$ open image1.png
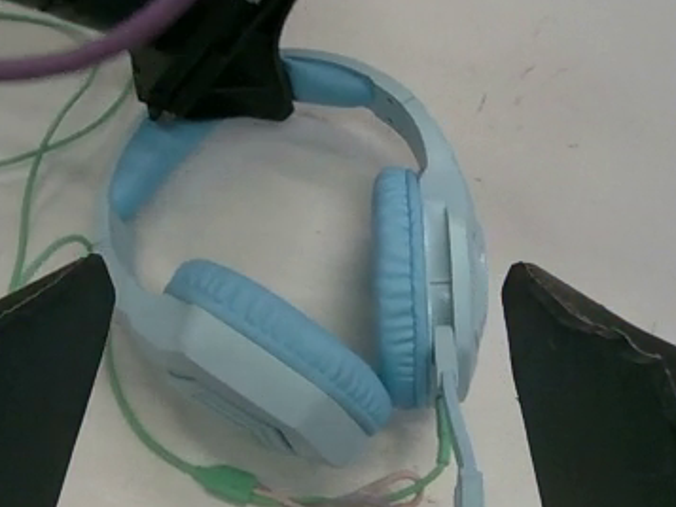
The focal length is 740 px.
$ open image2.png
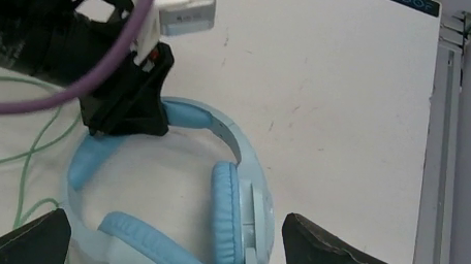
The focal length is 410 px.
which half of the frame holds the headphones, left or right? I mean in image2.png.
left

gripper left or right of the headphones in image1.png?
right

